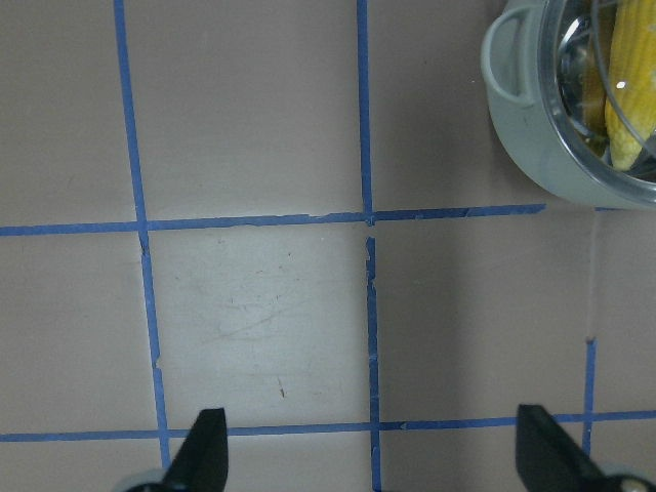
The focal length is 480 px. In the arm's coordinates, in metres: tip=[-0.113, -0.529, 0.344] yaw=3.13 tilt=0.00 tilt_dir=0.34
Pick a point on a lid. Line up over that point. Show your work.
Lid: pixel (607, 38)
Where the gripper would land: (345, 265)
Error right in the picture ~ 0.231 m
Error up in the picture ~ 0.206 m
Picture right, in the arm's axes = (cos(yaw), sin(yaw)) = (cos(3.13), sin(3.13)) = (-1.000, 0.012)
Picture up, in the arm's axes = (-sin(yaw), cos(yaw)) = (-0.012, -1.000)
Move = error right * picture right + error up * picture up = 0.231 * (-1.000, 0.012) + 0.206 * (-0.012, -1.000) = (-0.233, -0.203) m
Goal = tip + move = (-0.113, -0.529) + (-0.233, -0.203) = (-0.346, -0.732) m
Distance to move = sqrt((-0.233)**2 + (-0.203)**2) = 0.309 m
Lined up before the move (within 0.02 m)? 0.309 >= 0.02, so no
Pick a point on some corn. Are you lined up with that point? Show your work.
Corn: pixel (631, 69)
Where the gripper would land: (345, 265)
Error right in the picture ~ 0.237 m
Error up in the picture ~ 0.174 m
Picture right, in the arm's axes = (cos(yaw), sin(yaw)) = (cos(3.13), sin(3.13)) = (-1.000, 0.012)
Picture up, in the arm's axes = (-sin(yaw), cos(yaw)) = (-0.012, -1.000)
Move = error right * picture right + error up * picture up = 0.237 * (-1.000, 0.012) + 0.174 * (-0.012, -1.000) = (-0.239, -0.171) m
Goal = tip + move = (-0.113, -0.529) + (-0.239, -0.171) = (-0.352, -0.700) m
Distance to move = sqrt((-0.239)**2 + (-0.171)**2) = 0.294 m
Lined up (within 0.02 m)? 0.294 >= 0.02, so no
